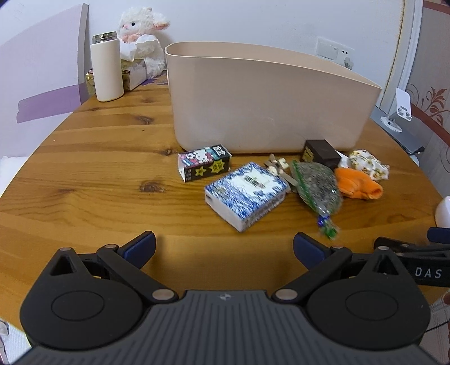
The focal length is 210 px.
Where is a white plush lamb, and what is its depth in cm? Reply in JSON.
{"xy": [138, 24], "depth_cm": 40.3}
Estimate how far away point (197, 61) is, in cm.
15.9
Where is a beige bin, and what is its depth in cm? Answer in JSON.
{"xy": [247, 98], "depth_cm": 19.1}
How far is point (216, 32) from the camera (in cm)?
52.9
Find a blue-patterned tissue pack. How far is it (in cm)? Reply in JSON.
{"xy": [242, 196], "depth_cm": 17.2}
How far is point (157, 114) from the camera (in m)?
0.328
